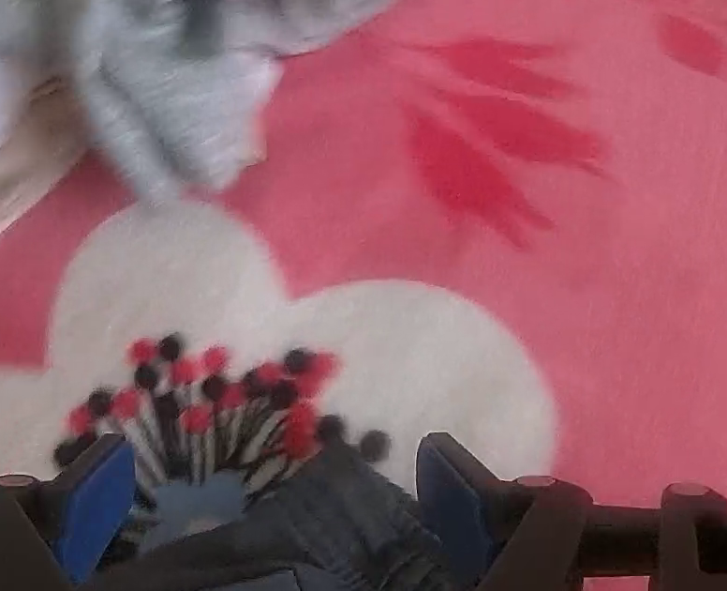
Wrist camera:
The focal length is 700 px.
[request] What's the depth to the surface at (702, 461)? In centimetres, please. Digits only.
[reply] 20.6
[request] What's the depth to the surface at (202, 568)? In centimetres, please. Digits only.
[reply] 17.5
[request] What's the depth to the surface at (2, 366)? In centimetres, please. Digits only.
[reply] 23.2
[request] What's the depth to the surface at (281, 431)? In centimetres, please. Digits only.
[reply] 22.0
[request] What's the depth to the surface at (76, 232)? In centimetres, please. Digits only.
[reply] 26.4
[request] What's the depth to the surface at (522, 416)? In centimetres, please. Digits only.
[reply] 21.9
